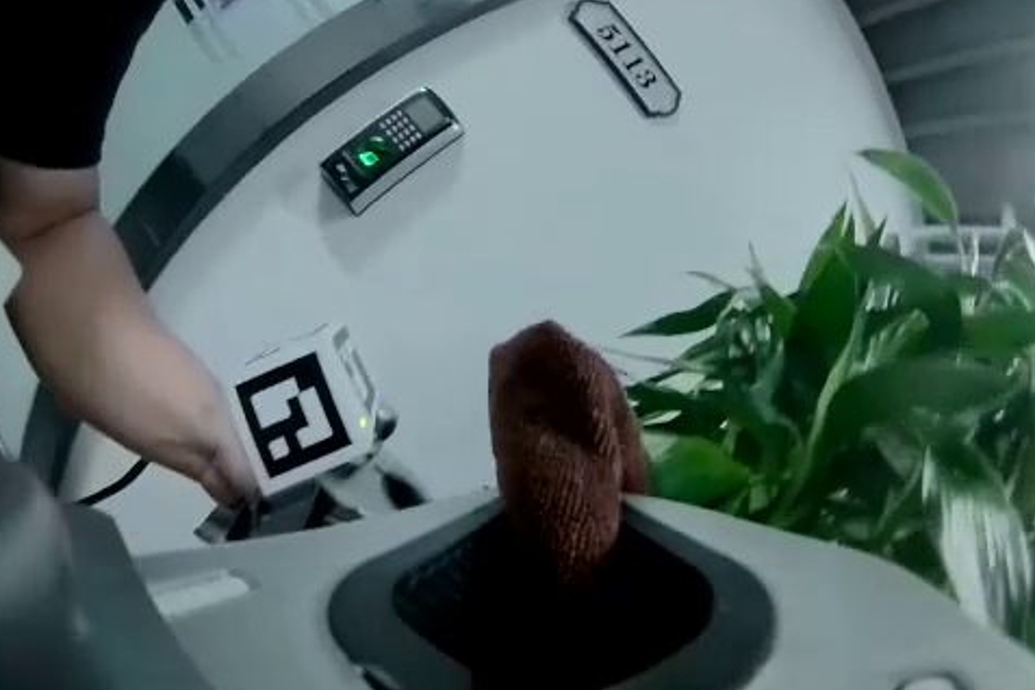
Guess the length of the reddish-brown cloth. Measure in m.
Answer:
Approximately 0.070 m.
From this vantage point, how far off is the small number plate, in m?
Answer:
Its depth is about 0.490 m.
